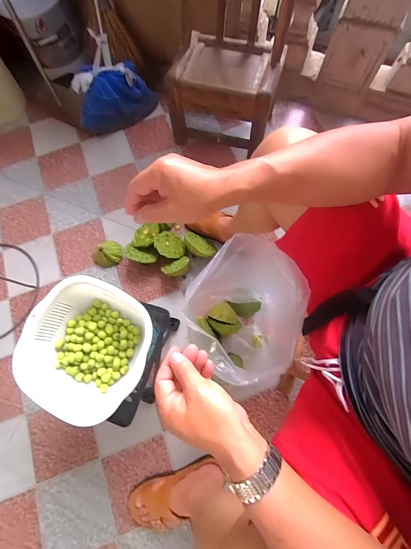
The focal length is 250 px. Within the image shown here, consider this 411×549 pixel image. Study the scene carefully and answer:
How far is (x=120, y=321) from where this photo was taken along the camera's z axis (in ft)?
1.95

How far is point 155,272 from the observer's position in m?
0.85

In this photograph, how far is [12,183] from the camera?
0.97m

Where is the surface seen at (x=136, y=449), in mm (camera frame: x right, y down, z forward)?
(-197, 496, 697)

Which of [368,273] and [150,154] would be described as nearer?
[368,273]

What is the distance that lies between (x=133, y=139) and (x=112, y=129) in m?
0.10

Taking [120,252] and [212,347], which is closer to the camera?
[212,347]

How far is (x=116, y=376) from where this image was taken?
0.56 m

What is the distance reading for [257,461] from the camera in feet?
0.82

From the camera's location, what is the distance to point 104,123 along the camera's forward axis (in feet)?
3.26

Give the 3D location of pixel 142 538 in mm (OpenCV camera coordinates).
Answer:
(-164, 683, 635)

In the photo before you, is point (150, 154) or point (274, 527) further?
point (150, 154)

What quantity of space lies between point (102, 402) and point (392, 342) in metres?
0.54

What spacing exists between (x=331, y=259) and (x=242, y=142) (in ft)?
2.29

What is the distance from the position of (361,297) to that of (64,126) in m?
1.29

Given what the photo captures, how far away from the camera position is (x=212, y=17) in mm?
1001

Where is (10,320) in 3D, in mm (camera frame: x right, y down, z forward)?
(-644, 152, 810)

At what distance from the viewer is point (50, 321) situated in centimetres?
56.5

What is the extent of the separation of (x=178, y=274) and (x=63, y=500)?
69.0cm

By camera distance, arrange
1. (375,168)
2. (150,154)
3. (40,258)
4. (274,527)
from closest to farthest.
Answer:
(274,527) → (375,168) → (40,258) → (150,154)

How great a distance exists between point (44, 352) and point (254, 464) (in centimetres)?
51.6

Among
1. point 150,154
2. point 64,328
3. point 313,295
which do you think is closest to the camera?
point 313,295

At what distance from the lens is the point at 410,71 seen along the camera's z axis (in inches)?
33.19
